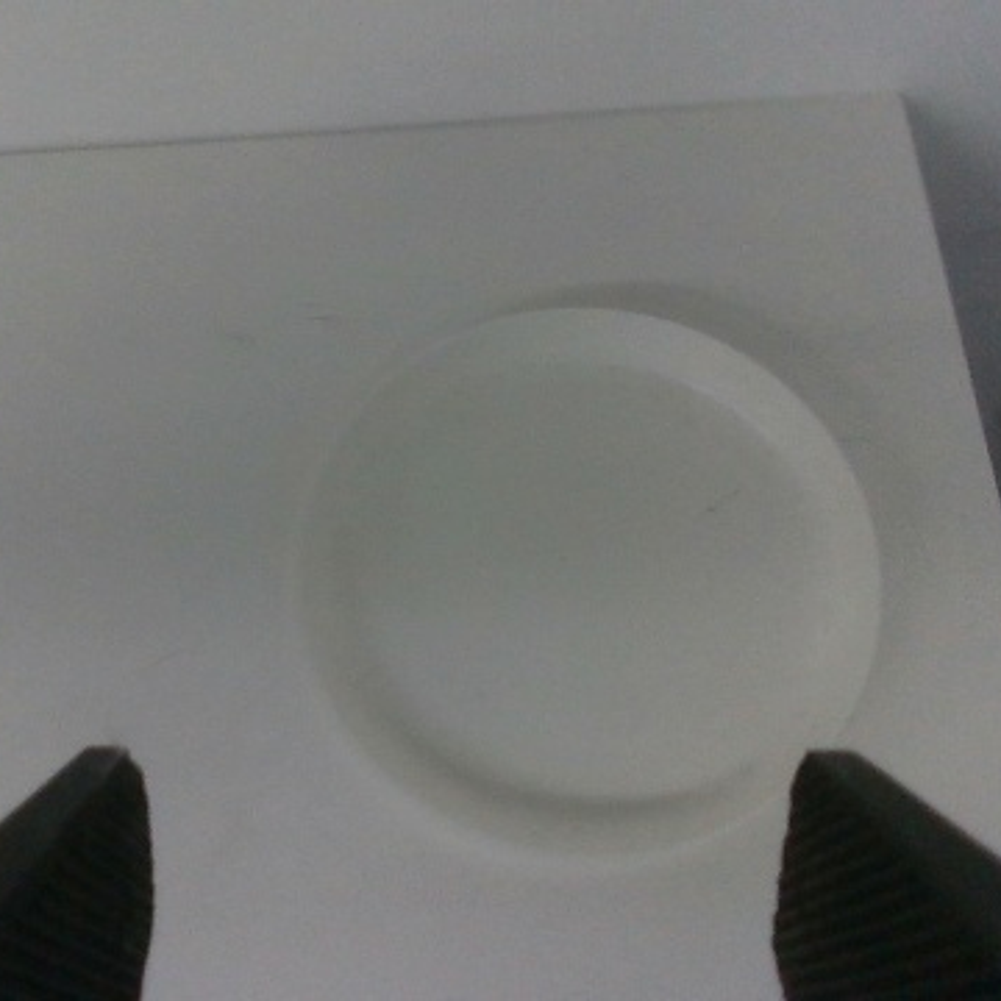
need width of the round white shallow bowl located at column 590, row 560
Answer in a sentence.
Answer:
The estimated width of the round white shallow bowl located at column 590, row 560 is 18.0 centimetres.
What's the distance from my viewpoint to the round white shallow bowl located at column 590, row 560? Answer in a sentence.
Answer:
In camera coordinates, the round white shallow bowl located at column 590, row 560 has a depth of 41.1 centimetres.
